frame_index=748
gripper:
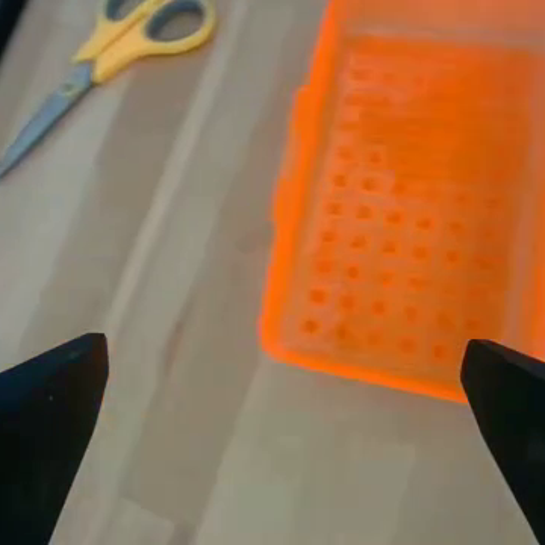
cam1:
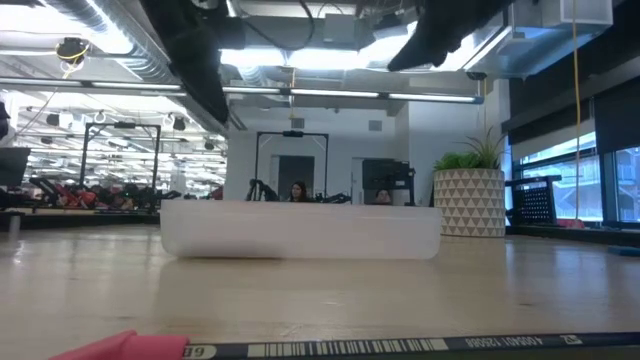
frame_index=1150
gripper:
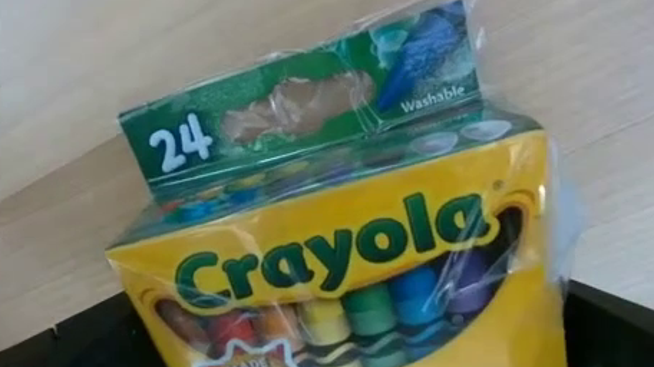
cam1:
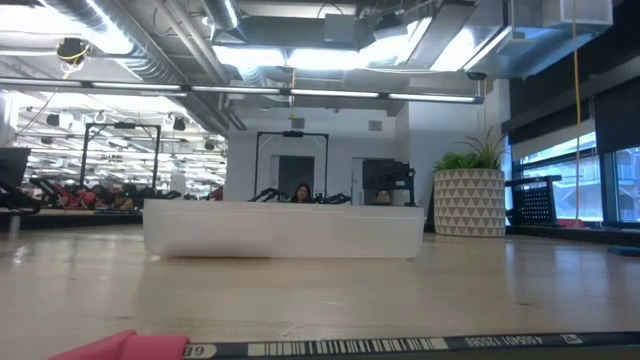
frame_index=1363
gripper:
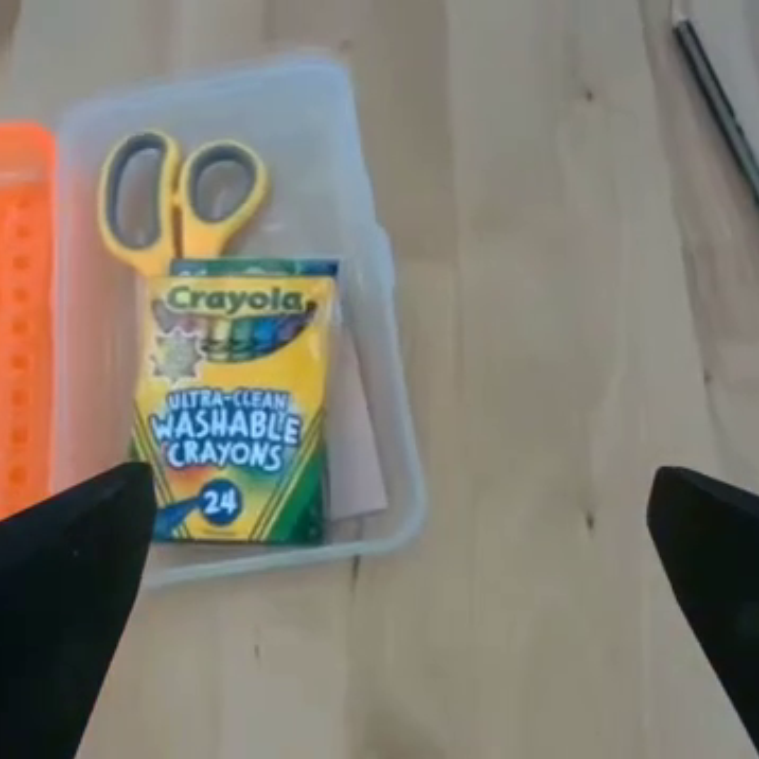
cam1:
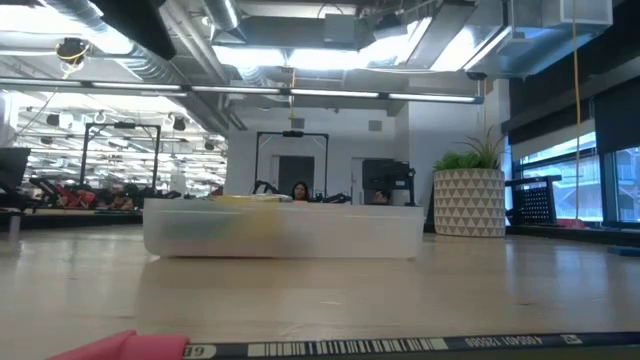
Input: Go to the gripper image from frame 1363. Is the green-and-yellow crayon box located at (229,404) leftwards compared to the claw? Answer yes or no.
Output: Yes.
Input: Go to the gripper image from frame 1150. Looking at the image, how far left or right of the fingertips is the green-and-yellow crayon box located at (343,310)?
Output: Left 3 mm.
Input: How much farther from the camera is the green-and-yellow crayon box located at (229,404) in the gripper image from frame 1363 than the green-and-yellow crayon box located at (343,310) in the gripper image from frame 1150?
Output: 166 mm.
